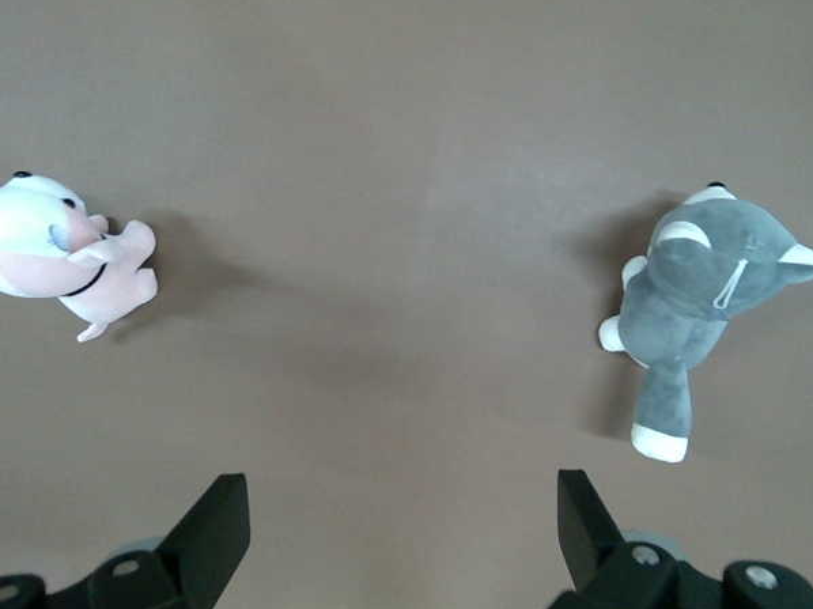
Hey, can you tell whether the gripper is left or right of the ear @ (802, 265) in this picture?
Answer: left
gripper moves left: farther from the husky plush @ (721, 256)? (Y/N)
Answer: Y
